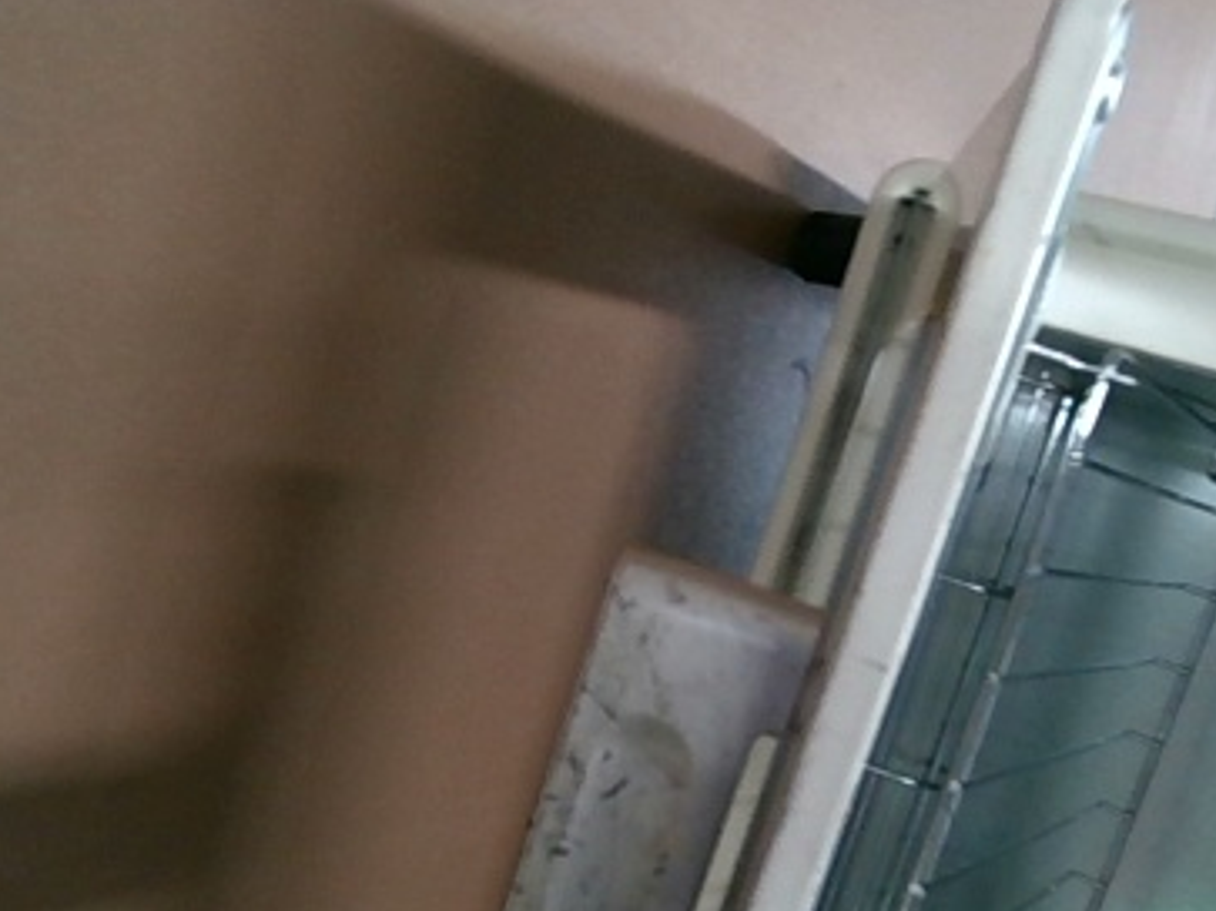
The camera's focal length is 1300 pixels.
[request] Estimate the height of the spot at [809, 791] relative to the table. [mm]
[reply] 111
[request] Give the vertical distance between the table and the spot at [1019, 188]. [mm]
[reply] 111
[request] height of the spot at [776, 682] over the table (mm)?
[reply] 100
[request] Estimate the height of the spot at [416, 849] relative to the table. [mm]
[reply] 0
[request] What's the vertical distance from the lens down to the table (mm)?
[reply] 160
